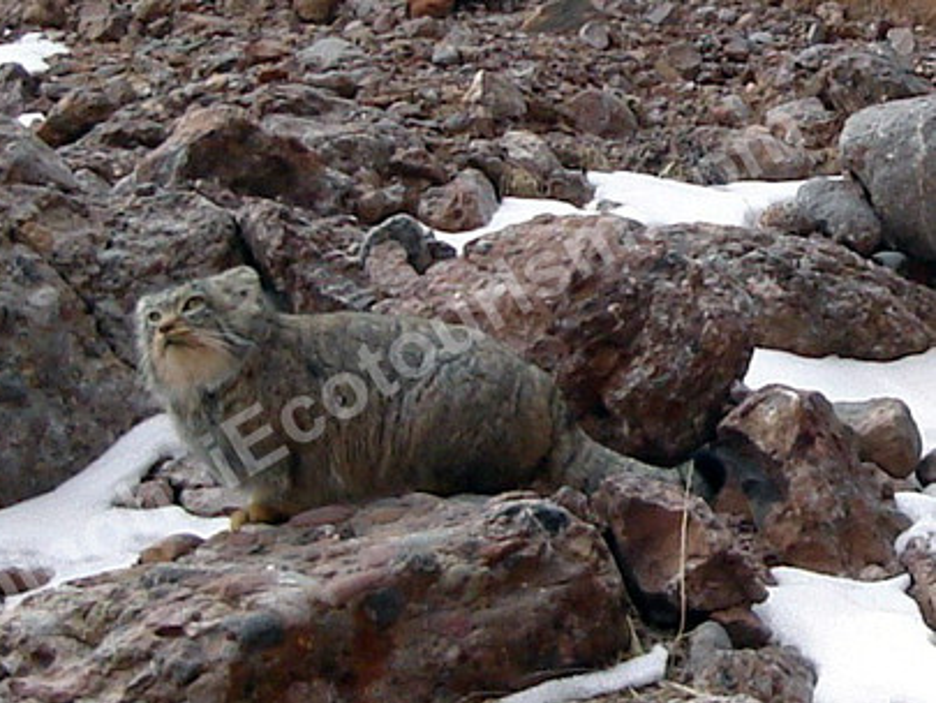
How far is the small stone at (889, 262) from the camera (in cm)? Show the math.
Edge pixels: (875, 253), (905, 264)
Real size ≈ 20.5 cm
Apparent size = sqrt((905 - 875)^2 + (264 - 253)^2) = 32 px
Focal length ≈ 1760 px
Distance = focal length * real size / apparent size = 1760 * 20.5 / 32 = 1127.5 cm
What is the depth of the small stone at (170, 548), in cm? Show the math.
Edge pixels: (139, 564), (197, 535)
Real size ≈ 26.9 cm
Apparent size = sqrt((197 - 139)^2 + (564 - 535)^2) = 65 px
Distance = focal length * real size / apparent size = 1760 * 26.9 / 65 = 728.4 cm
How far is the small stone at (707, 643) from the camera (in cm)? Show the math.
Edge pixels: (686, 666), (728, 635)
Real size ≈ 19.0 cm
Apparent size = sqrt((728 - 686)^2 + (666 - 635)^2) = 52 px
Distance = focal length * real size / apparent size = 1760 * 19.0 / 52 = 643.1 cm
